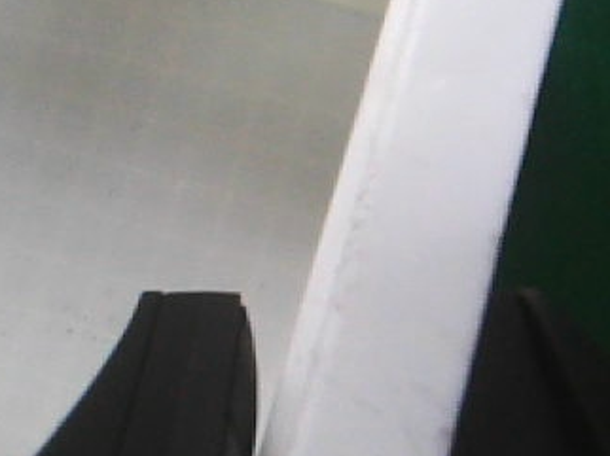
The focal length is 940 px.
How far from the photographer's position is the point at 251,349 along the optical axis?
0.105 m

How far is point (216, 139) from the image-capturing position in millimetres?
325

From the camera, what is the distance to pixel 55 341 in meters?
0.324

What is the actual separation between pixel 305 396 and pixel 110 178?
25.4 cm

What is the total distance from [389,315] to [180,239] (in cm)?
24.5

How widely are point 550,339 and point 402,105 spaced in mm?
29

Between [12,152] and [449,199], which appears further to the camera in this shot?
[12,152]

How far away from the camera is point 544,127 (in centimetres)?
35.7

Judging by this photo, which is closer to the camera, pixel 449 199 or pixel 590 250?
pixel 449 199

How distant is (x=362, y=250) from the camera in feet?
0.273

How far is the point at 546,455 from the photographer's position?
8.6 cm

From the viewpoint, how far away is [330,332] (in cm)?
8.4

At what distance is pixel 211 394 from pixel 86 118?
25.8 cm

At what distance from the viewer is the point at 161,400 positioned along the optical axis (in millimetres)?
88

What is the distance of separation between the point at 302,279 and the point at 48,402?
91 mm

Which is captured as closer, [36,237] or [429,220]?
[429,220]

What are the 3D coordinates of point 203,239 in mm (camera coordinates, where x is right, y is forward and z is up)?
(-34, 323, -4)

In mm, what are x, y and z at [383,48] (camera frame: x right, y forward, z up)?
(8, 95, 19)

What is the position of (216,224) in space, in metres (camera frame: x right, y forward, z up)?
(-0.030, 0.324, 0.001)

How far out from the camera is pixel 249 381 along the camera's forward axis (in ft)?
0.328
